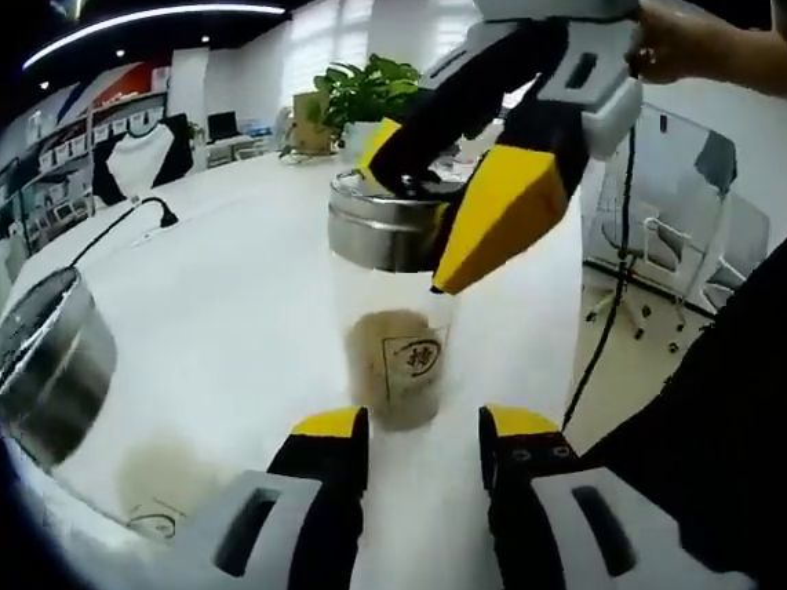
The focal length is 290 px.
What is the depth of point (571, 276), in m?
0.307
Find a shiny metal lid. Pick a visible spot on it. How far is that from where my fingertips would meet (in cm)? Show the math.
Where the fingertips would meet: at (421, 393), depth ≈ 12.4 cm
Shiny metal lid: at (382, 232), depth ≈ 8.7 cm
Ahead = object depth - fingertip depth = 8.7 - 12.4 = -3.7 cm
Right of the fingertips ≈ -1.1 cm
Down from the fingertips ≈ -6.5 cm
Distance = √(ahead² + right² + down²) = √((-3.7)² + (-1.1)² + (-6.5)²) = 7.6 cm
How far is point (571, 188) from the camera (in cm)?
7.8
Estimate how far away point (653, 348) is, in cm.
137.0
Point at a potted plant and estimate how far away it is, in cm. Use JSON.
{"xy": [367, 94], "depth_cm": 72.3}
